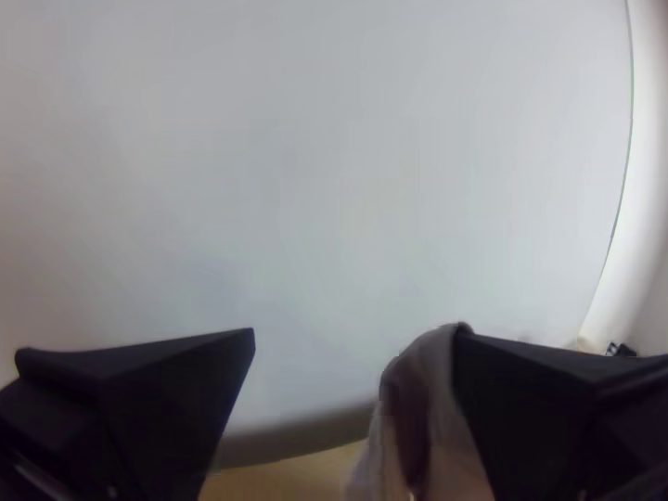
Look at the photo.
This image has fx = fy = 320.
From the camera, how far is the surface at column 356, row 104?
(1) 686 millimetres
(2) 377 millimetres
(2) 377 millimetres
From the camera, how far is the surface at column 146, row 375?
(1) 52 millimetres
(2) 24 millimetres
(1) 52 millimetres
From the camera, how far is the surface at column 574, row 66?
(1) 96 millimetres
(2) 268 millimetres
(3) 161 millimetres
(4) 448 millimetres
(4) 448 millimetres
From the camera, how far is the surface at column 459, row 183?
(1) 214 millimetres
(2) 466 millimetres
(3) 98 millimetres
(2) 466 millimetres
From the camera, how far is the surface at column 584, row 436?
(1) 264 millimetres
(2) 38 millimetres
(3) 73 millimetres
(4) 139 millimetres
(2) 38 millimetres
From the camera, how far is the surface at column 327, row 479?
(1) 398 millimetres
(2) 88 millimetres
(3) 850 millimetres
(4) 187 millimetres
(1) 398 millimetres
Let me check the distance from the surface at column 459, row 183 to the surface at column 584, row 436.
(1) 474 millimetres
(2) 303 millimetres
(1) 474 millimetres
